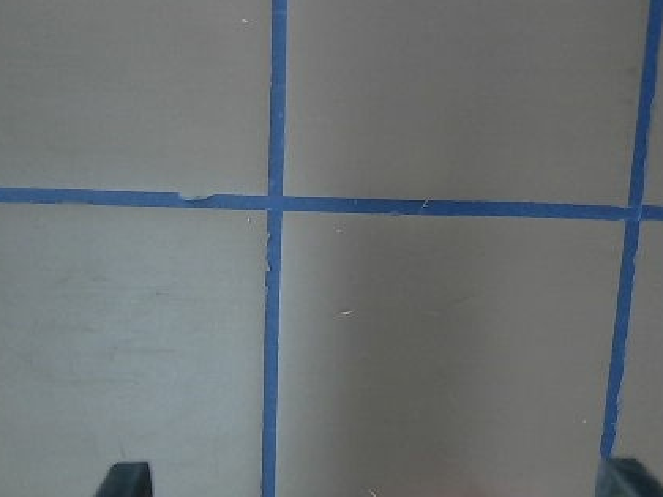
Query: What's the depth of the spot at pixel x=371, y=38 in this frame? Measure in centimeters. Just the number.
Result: 48.1
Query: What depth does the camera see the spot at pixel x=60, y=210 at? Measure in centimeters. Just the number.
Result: 49.2
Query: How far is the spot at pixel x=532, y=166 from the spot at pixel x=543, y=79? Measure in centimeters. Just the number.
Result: 5.5
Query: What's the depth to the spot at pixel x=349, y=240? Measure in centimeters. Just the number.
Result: 49.7
